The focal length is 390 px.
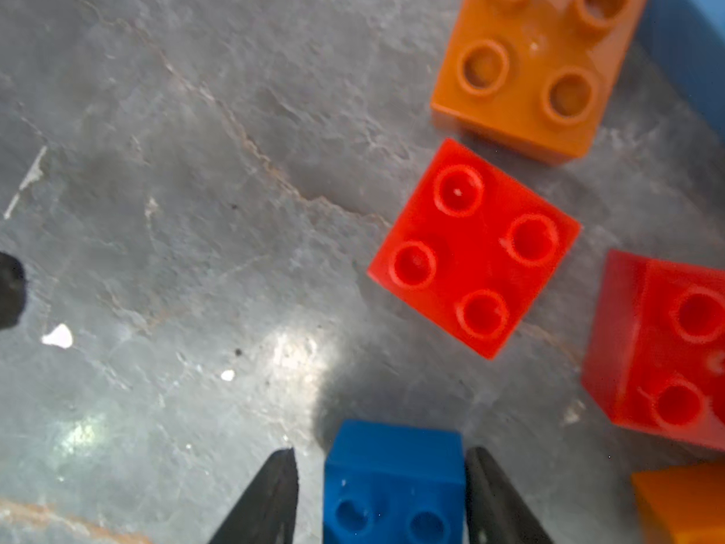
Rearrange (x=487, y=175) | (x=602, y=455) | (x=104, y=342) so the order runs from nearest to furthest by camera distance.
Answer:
1. (x=487, y=175)
2. (x=602, y=455)
3. (x=104, y=342)

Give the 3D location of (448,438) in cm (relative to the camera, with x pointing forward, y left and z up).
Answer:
(10.0, -2.2, -3.9)

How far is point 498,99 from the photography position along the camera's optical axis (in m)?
0.072

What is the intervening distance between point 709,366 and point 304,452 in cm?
9.7

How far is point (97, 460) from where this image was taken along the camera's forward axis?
12.8cm

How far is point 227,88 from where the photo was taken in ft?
0.340

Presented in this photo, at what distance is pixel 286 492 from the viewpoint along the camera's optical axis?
0.295 feet

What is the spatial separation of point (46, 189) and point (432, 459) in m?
0.129

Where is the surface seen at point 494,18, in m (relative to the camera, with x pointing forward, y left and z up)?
(0.071, -0.025, 0.045)

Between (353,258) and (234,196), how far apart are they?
0.036 metres

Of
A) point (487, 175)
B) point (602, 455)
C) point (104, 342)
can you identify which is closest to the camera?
point (487, 175)

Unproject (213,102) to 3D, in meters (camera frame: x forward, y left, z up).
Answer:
(0.105, 0.040, 0.043)

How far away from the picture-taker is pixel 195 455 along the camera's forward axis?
121 millimetres

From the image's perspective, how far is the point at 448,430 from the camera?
0.342 ft

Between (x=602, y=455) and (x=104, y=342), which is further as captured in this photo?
(x=104, y=342)

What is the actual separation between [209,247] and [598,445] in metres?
0.112

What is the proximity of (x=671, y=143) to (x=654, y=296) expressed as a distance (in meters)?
0.036

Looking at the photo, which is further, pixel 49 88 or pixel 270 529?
pixel 49 88

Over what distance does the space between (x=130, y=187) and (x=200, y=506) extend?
0.294 ft

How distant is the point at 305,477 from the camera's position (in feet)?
0.376

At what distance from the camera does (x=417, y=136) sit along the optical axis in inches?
3.75

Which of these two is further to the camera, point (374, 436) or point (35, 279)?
point (35, 279)

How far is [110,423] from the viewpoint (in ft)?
0.412
